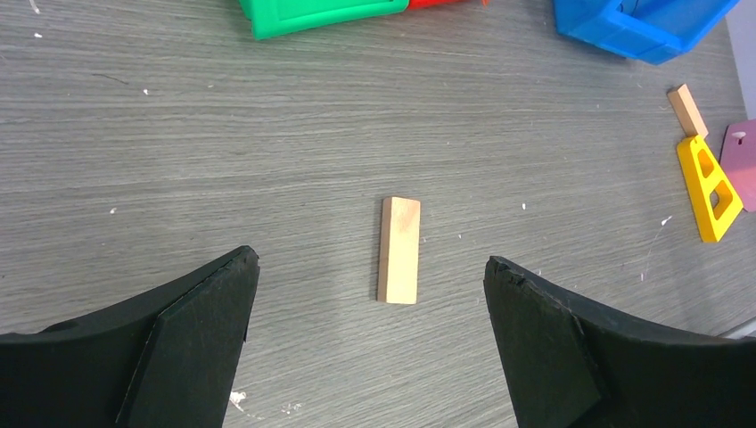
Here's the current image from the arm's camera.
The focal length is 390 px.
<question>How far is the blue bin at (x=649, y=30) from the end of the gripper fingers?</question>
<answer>42.2cm.</answer>
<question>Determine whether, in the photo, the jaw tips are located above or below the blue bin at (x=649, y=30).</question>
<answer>Below.</answer>
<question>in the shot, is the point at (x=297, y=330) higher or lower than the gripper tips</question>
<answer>Lower.</answer>
